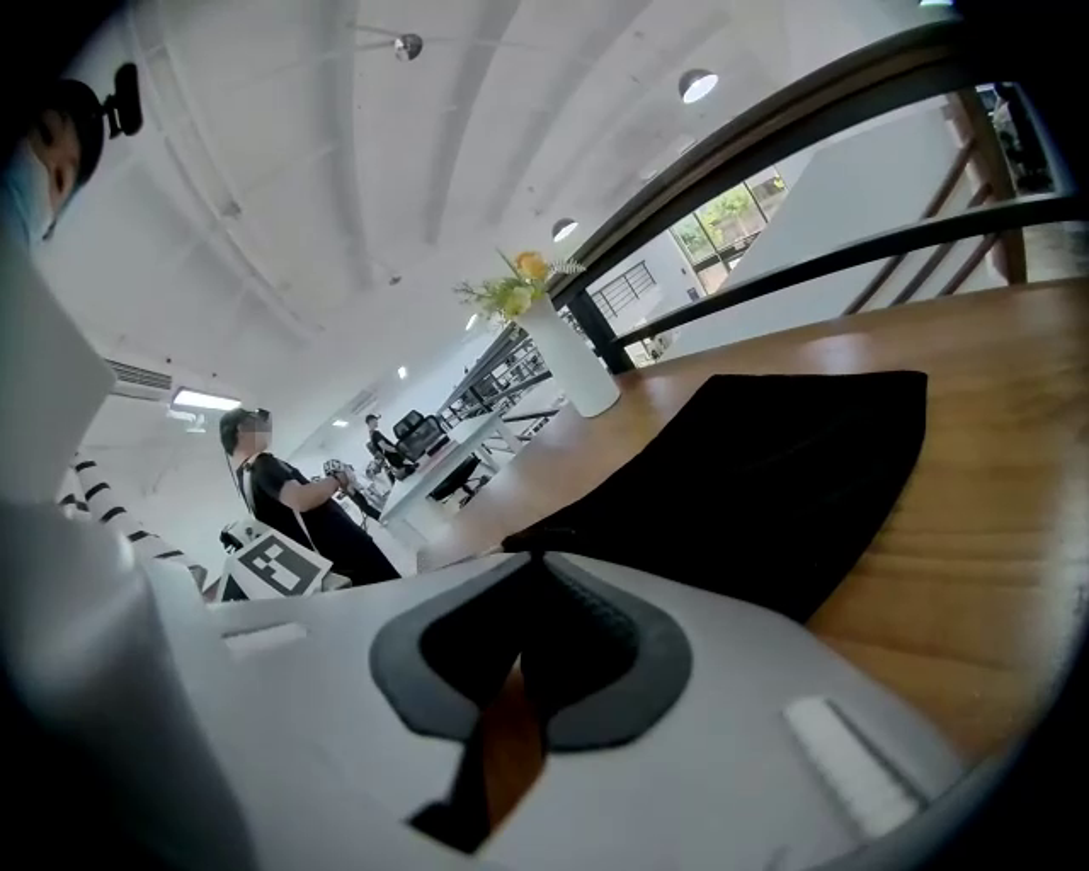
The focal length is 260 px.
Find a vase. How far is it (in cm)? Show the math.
Pixel: (569, 358)
Edges: (550, 370), (584, 344)
Span in the image = sqrt((584 - 550)^2 + (370 - 344)^2) = 43 px
Actual span ≈ 8.0 cm
Distance from the camera = focal length * actual span / span in the image = 260 * 8.0 / 43 = 48.4 cm
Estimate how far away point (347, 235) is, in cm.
245.0
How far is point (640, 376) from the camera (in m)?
0.522
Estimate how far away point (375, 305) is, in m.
3.442
